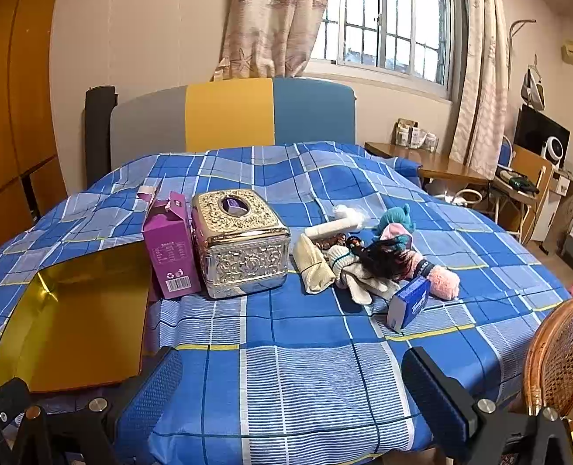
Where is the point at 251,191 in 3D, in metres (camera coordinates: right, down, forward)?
(-0.061, -0.072, 0.465)

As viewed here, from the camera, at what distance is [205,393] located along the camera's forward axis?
0.234 meters

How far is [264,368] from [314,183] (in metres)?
0.609

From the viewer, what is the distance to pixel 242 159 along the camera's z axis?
97.4 cm

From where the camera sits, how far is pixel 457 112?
142.0cm

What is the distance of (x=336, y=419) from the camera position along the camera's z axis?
0.214 metres

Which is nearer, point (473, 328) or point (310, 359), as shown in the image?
point (310, 359)

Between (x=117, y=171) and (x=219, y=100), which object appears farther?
(x=219, y=100)

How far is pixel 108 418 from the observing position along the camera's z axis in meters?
0.051

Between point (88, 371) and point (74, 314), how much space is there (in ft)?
0.447

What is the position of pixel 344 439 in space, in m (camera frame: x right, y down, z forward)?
(0.057, 0.199, 0.199)

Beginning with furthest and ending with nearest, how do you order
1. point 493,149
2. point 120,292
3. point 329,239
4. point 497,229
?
point 493,149
point 497,229
point 329,239
point 120,292

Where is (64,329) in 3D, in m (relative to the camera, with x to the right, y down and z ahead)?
(-0.355, 0.137, 0.295)

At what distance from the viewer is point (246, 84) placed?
105.1 cm

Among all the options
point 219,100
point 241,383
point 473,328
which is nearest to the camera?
point 241,383

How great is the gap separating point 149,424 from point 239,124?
44.95 inches

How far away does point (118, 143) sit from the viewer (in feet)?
3.305

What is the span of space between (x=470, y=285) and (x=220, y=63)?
53.52 inches

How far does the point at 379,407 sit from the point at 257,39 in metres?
1.405

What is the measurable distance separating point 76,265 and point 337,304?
0.466 m

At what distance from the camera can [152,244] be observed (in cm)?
32.0

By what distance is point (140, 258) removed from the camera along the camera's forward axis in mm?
422

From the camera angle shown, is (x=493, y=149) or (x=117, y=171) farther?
(x=493, y=149)
